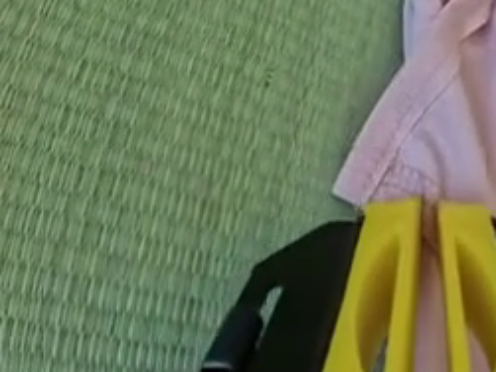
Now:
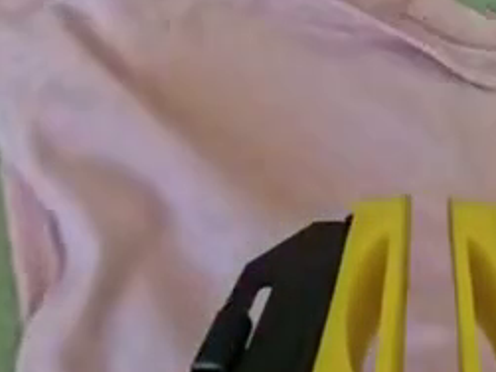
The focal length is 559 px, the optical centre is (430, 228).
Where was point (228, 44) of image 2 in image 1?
out of view
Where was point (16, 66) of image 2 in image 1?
out of view
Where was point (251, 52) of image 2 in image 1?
out of view
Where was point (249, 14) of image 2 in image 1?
out of view
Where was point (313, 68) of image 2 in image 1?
out of view
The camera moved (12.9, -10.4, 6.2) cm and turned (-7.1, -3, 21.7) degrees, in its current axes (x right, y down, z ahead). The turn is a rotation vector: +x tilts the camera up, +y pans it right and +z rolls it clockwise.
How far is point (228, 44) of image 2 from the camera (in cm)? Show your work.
Match in image 1: out of view, so can't triangulate
Estimated depth ≈ 26.1 cm
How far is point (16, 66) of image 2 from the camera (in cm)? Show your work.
Match in image 1: out of view, so can't triangulate
Estimated depth ≈ 19.8 cm
